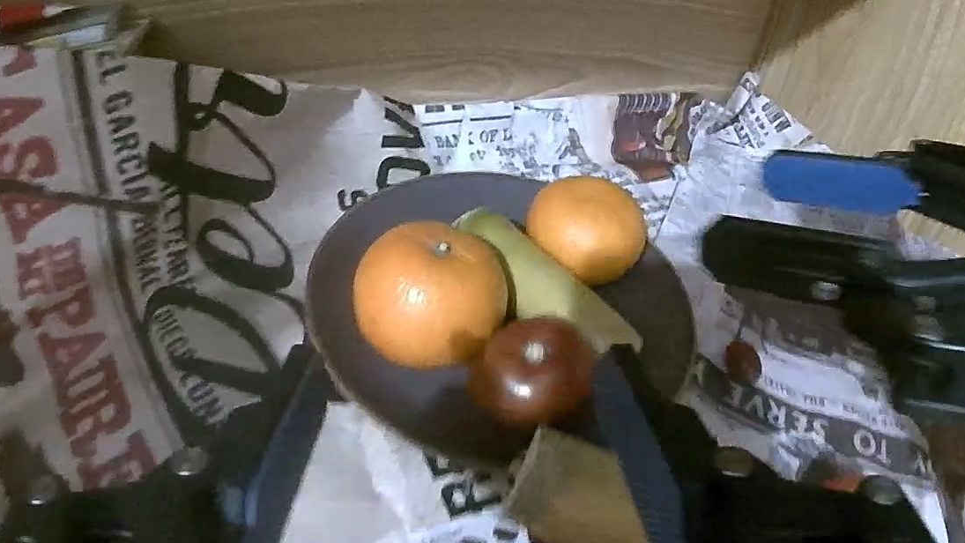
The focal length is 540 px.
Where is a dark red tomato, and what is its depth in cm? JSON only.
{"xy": [530, 377], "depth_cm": 19.4}
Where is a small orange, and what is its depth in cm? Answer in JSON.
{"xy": [588, 222], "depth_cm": 26.6}
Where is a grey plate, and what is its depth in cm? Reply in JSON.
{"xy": [431, 409], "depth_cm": 21.6}
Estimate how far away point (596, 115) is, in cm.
41.7
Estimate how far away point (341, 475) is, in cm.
19.6
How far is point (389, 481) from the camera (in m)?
0.198
